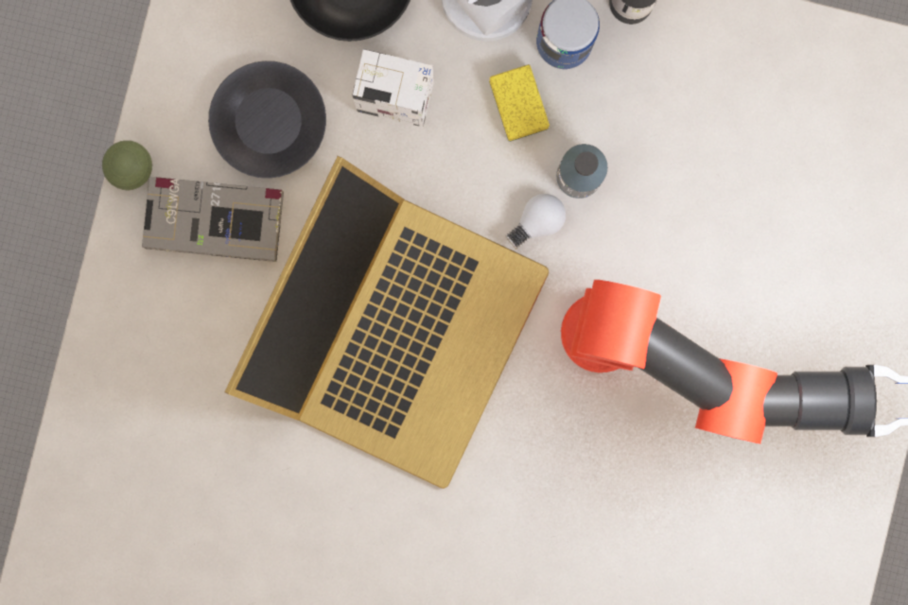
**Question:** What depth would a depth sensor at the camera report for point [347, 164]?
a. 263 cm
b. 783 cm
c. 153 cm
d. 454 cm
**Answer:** a

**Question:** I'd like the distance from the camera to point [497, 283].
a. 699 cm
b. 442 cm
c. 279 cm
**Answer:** c

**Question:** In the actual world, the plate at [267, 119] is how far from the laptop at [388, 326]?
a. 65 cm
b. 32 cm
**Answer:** b

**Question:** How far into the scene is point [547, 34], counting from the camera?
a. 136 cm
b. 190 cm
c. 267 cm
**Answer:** c

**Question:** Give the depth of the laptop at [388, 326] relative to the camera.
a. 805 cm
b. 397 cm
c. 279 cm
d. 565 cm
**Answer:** c

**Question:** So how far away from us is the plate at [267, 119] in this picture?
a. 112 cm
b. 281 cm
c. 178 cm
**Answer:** b

